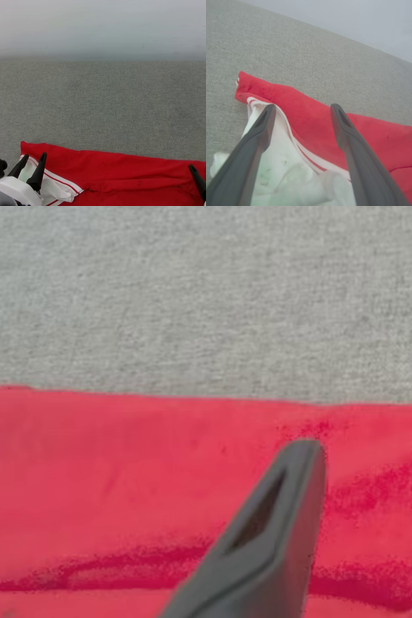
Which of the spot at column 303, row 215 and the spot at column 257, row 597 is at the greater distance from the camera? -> The spot at column 303, row 215.
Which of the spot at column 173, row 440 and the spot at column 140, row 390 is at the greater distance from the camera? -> The spot at column 140, row 390.
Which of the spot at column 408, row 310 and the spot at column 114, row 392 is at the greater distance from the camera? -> The spot at column 114, row 392.
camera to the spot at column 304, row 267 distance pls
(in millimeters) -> 209 mm.
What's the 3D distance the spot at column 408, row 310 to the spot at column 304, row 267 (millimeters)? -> 42 mm.
